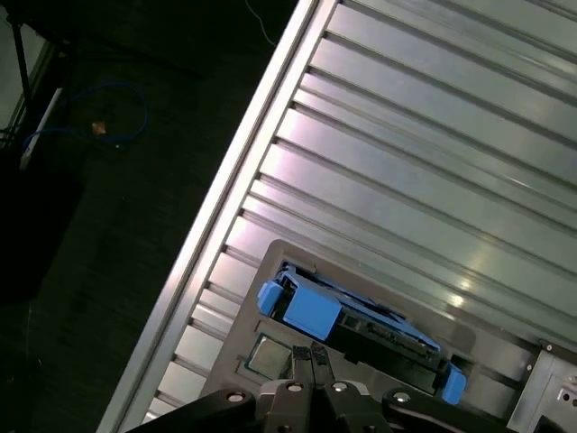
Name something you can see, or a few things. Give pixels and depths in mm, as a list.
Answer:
- disk [361, 319]: 197 mm

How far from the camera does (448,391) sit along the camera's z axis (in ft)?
0.605

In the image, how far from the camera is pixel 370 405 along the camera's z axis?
103 mm

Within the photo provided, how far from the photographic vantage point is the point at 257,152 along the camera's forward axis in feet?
1.165

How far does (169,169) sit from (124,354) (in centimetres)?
62.5

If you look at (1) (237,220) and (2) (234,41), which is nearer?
(1) (237,220)

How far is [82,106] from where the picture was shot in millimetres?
1195

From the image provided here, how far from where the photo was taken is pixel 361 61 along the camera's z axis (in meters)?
0.357

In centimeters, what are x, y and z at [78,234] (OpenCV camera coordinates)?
(-69.8, 4.5, 117.7)

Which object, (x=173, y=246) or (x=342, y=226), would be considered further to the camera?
(x=173, y=246)

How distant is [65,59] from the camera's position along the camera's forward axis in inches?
45.78

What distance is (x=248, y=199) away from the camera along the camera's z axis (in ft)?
1.168

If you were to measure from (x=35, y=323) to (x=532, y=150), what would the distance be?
55.86 inches

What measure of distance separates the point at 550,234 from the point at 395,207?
0.154 meters

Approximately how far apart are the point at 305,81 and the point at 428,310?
10.08 inches

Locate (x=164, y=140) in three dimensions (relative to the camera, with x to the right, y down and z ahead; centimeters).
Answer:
(-41.3, -26.7, 118.4)

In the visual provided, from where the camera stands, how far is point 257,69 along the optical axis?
3.896 ft

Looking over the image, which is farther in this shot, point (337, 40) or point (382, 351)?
point (337, 40)
